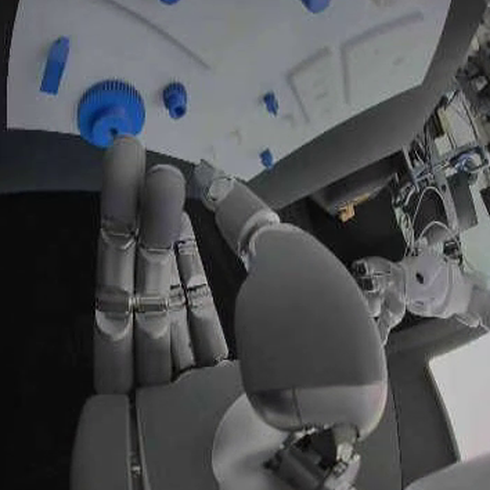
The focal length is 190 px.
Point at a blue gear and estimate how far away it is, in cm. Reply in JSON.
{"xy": [108, 111], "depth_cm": 11.0}
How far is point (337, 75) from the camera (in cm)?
15.4
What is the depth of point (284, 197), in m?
0.611
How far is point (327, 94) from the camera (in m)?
0.182
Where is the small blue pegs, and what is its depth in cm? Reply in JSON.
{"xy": [175, 100], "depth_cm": 12.8}
